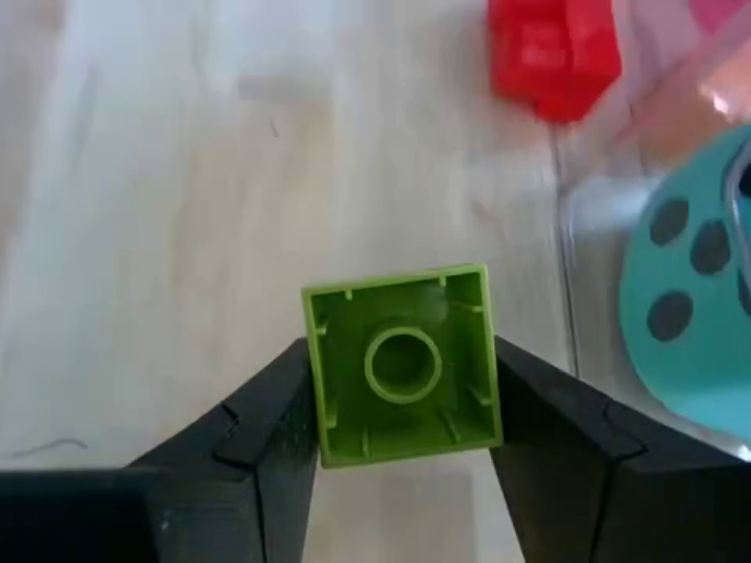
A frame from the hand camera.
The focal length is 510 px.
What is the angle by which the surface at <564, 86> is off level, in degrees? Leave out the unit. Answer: 87
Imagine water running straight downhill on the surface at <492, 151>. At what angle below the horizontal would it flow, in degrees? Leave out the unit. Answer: 0
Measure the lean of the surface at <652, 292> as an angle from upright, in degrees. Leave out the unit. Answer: 0
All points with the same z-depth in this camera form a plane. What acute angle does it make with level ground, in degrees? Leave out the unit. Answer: 24
